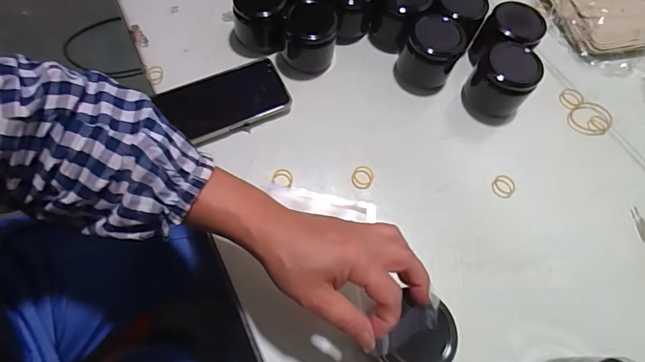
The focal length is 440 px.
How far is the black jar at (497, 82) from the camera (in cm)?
51.3
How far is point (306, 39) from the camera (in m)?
0.510
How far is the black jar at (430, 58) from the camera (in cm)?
52.8
